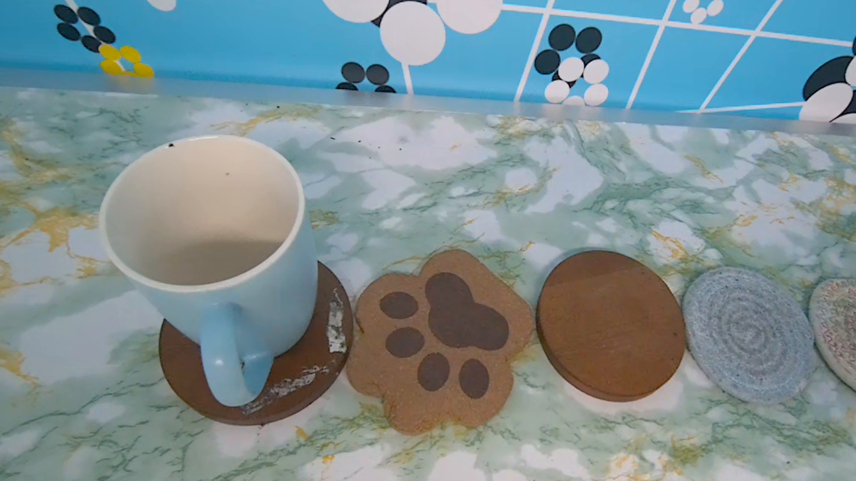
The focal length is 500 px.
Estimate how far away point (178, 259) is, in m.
0.271
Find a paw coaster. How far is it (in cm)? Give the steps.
Position in the image: (445, 325)
Opposite edges: (369, 285), (503, 403)
Apparent span = √((503 - 369)² + (403 - 285)²) = 179 px
Physical span ≈ 12.1 cm
Depth = focal length × physical span / apparent span = 500 × 12.1 / 179 = 33.8 cm
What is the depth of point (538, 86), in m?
0.502
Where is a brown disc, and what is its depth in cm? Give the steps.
Position in the image: (609, 313)
Opposite edges: (554, 269), (666, 381)
Apparent span = √((666 - 554)² + (381 - 269)²) = 158 px
Physical span ≈ 10.9 cm
Depth = focal length × physical span / apparent span = 500 × 10.9 / 158 = 34.5 cm
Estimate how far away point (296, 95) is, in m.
0.444
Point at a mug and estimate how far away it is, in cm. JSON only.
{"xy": [206, 235], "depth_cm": 28.1}
